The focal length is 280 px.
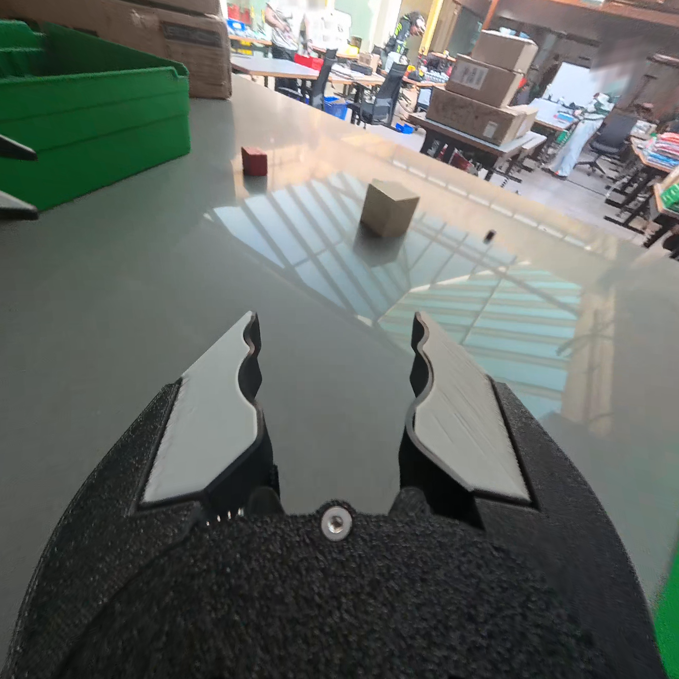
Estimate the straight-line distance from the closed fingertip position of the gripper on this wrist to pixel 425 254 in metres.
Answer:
0.27

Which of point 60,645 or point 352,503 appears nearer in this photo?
point 60,645

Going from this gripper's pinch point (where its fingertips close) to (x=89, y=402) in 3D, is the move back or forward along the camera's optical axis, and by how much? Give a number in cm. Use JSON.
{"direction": "forward", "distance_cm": 2.4}

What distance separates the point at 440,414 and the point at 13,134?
395 millimetres

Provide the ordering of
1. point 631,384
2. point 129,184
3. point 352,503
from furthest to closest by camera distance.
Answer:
point 129,184 > point 631,384 > point 352,503

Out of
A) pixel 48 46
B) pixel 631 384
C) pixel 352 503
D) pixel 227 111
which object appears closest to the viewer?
pixel 352 503

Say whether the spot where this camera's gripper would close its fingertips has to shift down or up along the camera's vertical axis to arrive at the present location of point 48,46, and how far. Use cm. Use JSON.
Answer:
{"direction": "up", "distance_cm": 38.8}

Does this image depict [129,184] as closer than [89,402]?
No

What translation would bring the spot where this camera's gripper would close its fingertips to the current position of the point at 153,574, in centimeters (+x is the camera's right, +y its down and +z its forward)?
(-2.9, 5.2, -10.8)

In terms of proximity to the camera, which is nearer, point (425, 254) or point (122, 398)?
point (122, 398)

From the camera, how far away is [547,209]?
599mm

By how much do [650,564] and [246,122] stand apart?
830 mm

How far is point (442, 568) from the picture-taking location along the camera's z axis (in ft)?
0.15

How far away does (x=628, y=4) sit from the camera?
449.2 centimetres

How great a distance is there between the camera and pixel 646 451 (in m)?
0.23

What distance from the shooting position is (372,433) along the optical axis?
199 millimetres

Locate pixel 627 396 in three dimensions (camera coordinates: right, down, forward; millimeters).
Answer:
(274, 54, 271)

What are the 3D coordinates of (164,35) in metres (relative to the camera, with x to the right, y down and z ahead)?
(-0.341, -0.594, 0.557)

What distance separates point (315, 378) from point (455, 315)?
0.17 meters

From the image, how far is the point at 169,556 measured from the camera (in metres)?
0.05

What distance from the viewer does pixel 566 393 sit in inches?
10.19

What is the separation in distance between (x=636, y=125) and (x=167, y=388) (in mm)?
7601

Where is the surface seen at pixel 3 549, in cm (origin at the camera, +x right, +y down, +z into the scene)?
(-15.2, 9.5, 12.9)

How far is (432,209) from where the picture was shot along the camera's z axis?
18.94 inches

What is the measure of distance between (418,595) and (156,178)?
1.598 feet

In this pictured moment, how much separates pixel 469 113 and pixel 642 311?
2206mm

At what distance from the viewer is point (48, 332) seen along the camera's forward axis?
7.96 inches
